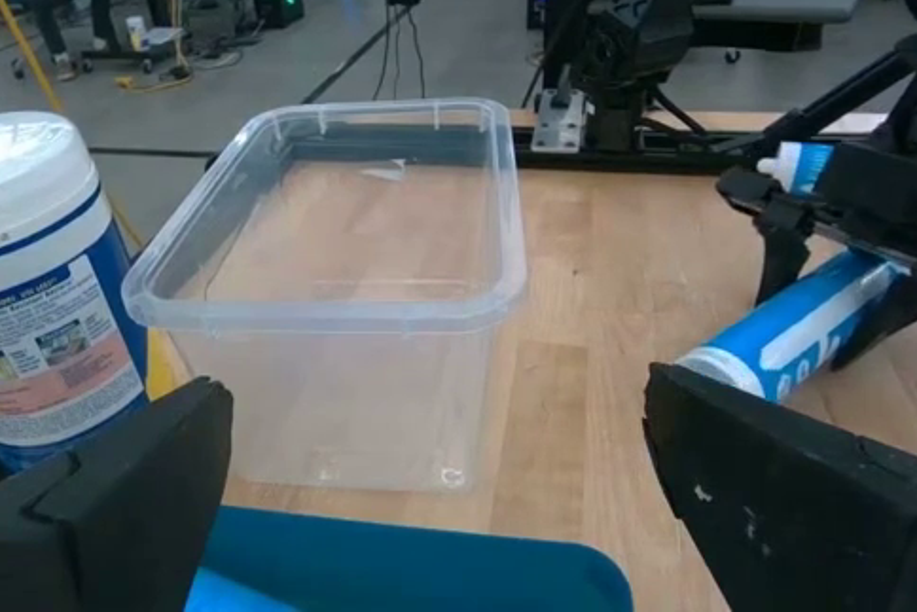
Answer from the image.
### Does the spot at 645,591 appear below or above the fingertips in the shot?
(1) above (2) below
2

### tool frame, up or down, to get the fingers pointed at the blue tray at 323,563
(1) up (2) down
2

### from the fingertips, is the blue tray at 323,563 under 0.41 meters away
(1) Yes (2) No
1

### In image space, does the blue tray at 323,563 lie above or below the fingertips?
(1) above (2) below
2

